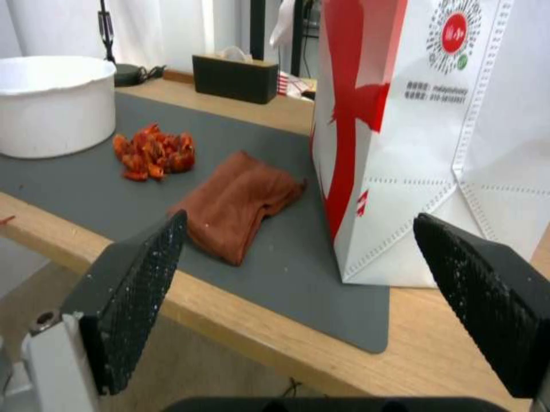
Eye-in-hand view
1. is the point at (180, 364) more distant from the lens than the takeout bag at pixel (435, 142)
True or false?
True.
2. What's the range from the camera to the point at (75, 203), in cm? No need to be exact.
Maybe 39cm.
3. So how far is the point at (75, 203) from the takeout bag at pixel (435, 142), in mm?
They're about 450mm apart.
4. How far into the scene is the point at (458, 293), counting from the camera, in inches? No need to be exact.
Looks like 4in.
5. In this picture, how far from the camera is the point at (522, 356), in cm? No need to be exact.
7cm, roughly.
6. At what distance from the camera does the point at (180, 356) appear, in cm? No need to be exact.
110cm.
